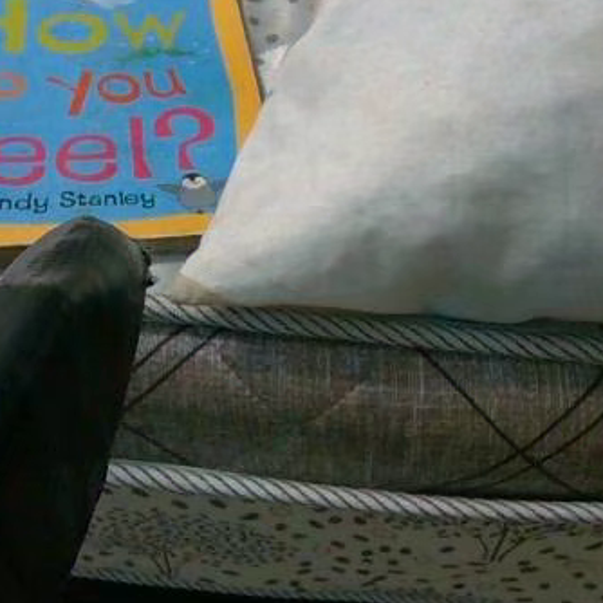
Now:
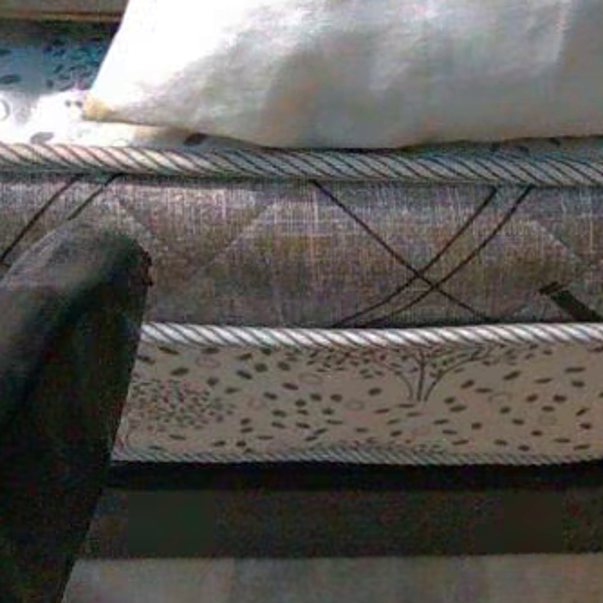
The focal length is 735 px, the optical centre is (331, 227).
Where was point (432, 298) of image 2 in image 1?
[530, 475]
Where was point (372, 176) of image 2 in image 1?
[482, 350]
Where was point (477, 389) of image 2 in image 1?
[555, 555]
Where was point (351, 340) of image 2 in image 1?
[436, 505]
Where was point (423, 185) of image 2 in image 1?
[533, 362]
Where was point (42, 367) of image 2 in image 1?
on the gripper
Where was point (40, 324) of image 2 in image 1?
on the gripper
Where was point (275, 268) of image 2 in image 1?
[373, 434]
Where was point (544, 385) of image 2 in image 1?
out of view
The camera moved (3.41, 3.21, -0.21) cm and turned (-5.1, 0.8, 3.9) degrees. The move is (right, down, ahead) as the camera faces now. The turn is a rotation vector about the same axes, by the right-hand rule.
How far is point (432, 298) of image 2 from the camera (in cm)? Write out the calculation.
Match in image 1: (530, 475)
Lens distortion: small
With the camera's turn undone = (530, 475) rotated by (5.1, -0.8, -3.9) degrees = (528, 390)
Parallax in x = 528 - 432 = 96 px
Pixels from centre = 528 - 331 = 197 px
Depth = (focal length * move right - pixels from centre * move ahead) / parallax = (735 * 3.41 - 197 * (-0.21)) / 96 = (2506.35 - (-41.37)) / 96 = 2547.72 / 96 = 26.5 cm
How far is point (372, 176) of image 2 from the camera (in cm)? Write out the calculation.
Match in image 1: (482, 350)
Lens distortion: small
With the camera's turn undone = (482, 350) rotated by (5.1, -0.8, -3.9) degrees = (476, 273)
Parallax in x = 476 - 372 = 104 px
Pixels from centre = 476 - 331 = 145 px
Depth = (focal length * move right - pixels from centre * move ahead) / parallax = (735 * 3.41 - 145 * (-0.21)) / 104 = (2506.35 - (-30.45)) / 104 = 2536.8 / 104 = 24.4 cm
